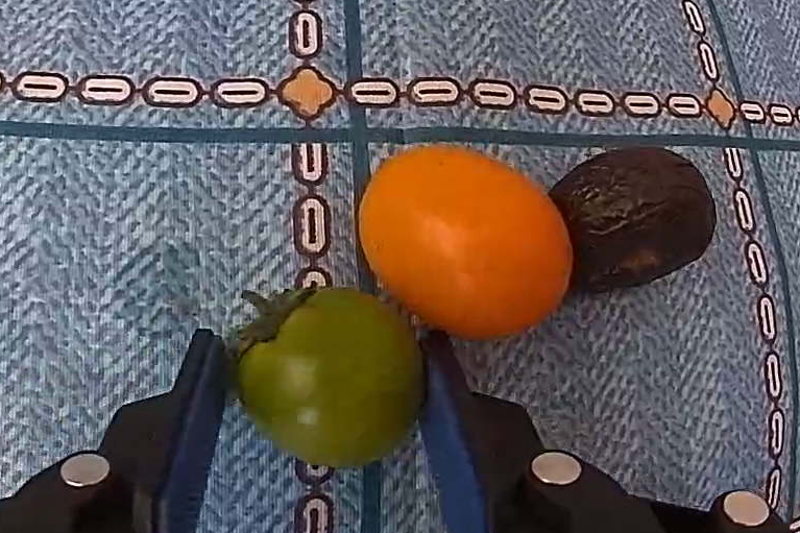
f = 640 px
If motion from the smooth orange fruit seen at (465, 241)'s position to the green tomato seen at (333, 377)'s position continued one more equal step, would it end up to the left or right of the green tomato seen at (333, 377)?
left
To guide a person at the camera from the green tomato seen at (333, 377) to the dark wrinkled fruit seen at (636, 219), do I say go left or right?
right
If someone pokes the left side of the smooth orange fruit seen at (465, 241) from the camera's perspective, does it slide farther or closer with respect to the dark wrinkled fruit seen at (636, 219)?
closer
